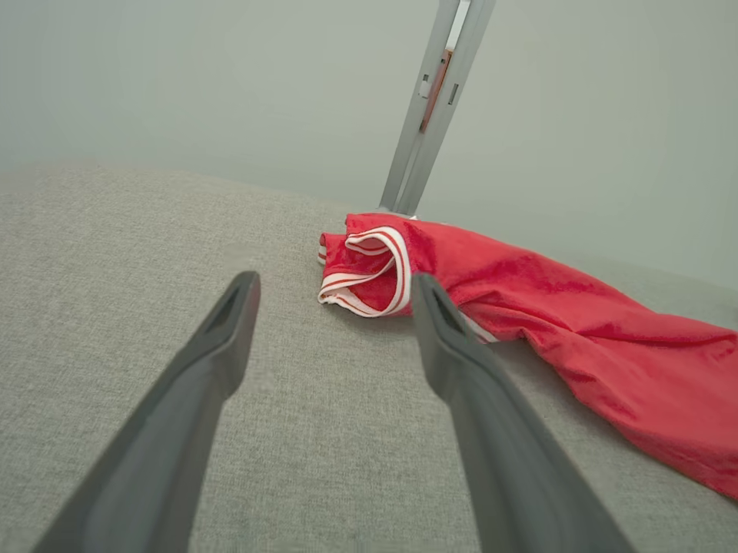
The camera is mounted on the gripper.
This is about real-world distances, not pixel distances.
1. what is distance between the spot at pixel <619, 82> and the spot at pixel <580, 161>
14.6 cm
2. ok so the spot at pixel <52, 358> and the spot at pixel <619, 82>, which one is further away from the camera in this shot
The spot at pixel <619, 82>
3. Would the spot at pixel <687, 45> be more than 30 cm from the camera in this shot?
Yes
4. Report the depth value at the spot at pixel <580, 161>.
76.8 cm
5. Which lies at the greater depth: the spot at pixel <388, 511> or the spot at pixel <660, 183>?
The spot at pixel <660, 183>
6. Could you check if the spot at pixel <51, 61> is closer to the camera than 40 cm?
No
